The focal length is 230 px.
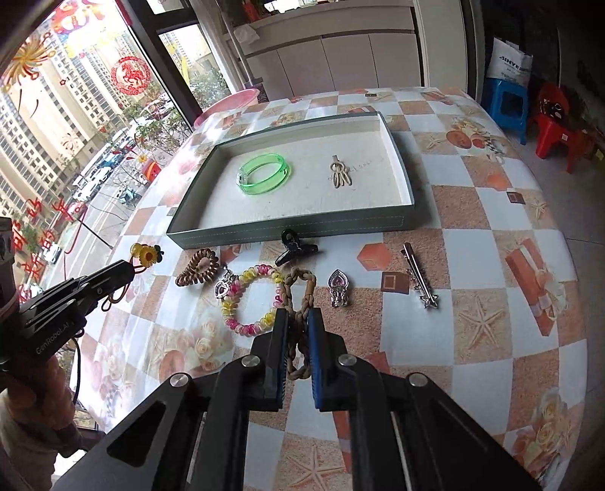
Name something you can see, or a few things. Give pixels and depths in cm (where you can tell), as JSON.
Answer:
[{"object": "shallow grey-green box", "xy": [340, 220], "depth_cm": 21.2}, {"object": "yellow flower hair tie", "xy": [148, 256]}, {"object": "silver barrette", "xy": [418, 274], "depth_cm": 18.0}, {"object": "brown coil tie", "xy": [199, 268]}, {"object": "green bangle", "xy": [265, 173]}, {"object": "pink-yellow coil bracelet", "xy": [252, 298]}]

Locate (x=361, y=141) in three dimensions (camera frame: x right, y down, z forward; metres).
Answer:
(0.097, -0.175, 0.308)

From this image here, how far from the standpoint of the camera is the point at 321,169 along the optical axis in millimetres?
292

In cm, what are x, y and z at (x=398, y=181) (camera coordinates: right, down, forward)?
(12.0, -9.1, 24.5)

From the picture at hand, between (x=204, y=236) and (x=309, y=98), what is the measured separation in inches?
17.13

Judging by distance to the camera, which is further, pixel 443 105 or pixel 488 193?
pixel 443 105

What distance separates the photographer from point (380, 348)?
0.548ft

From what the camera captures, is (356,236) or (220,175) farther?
(220,175)

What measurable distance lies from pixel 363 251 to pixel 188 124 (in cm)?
137.2

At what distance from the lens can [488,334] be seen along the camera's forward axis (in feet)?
0.45

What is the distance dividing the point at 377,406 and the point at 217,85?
1.84m

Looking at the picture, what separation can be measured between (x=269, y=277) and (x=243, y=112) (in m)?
0.52

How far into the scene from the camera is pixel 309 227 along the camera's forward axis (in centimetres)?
22.7

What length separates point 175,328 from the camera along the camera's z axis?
0.764 feet

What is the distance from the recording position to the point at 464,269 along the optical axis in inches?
6.85

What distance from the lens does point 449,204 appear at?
21.3cm

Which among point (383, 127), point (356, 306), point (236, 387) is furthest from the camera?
point (383, 127)

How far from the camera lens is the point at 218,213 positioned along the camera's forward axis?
30.9 cm
